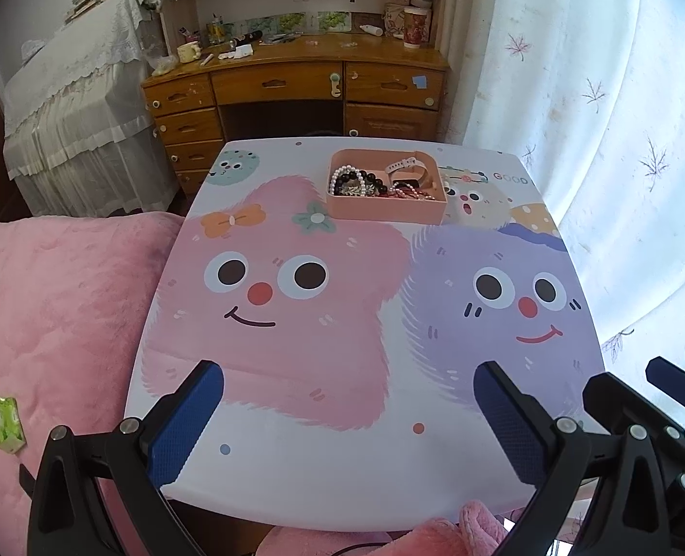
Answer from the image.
1. In the actual world, the point at 215,268 is how far from the point at 343,246? [cm] No need to be exact. Digits only.
19
2. What's the spatial distance between the point at 435,320 and the point at 550,273? [cm] No need to be exact. Digits only.
23
3. Tell me the distance from the camera to the point at 215,268. [cm] No need to be exact. Digits only.
41
4. Need depth of the point at 550,273 from the camera. [cm] No need to be exact. Digits only.
39
5. I want the one farther from the camera, the point at 343,246 or the point at 490,389.
point at 343,246
6. I'm wondering how far the point at 490,389 is from the point at 579,179. [cm] No need to be exact. Digits only.
48
7. Give me the depth of the point at 579,179. [cm] No need to be exact. Digits only.
36
8. Looking at this photo, what's the depth of the point at 435,320? [cm] No need to be exact. Digits only.
36
